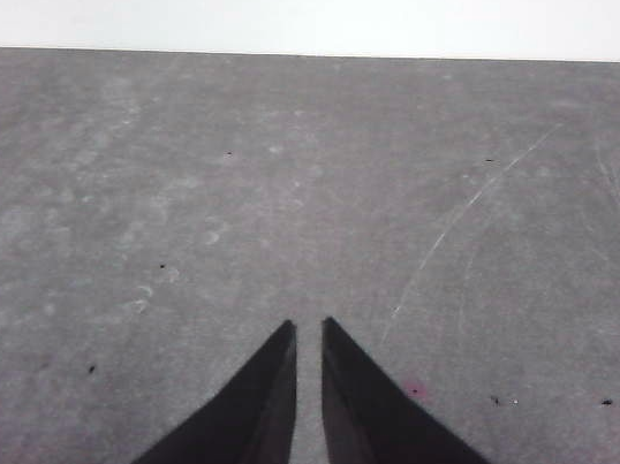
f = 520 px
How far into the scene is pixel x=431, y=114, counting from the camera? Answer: approx. 531 millimetres
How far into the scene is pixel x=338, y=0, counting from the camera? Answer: approx. 636 millimetres
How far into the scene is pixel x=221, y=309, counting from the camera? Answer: approx. 296 millimetres
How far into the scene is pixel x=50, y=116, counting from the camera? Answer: approx. 509 millimetres
